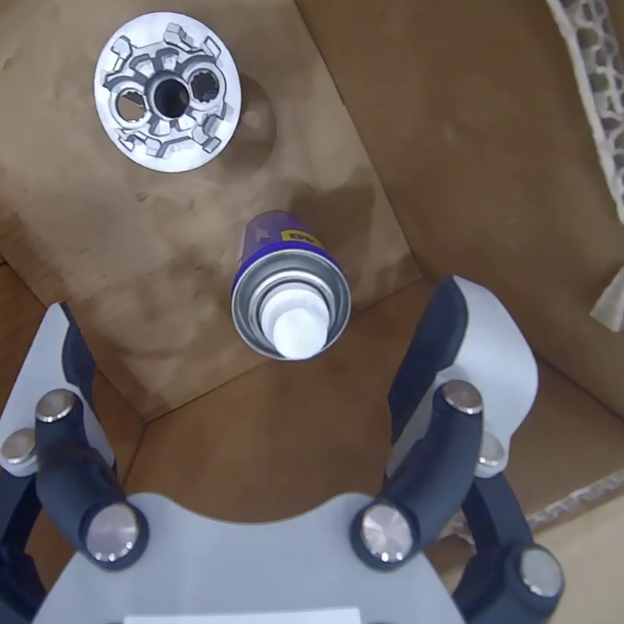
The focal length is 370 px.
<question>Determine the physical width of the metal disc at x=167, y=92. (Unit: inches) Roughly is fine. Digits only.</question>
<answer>2</answer>
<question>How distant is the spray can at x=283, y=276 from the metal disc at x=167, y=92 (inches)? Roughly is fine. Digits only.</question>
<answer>4</answer>
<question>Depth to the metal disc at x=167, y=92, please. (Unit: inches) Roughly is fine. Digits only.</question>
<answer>6</answer>
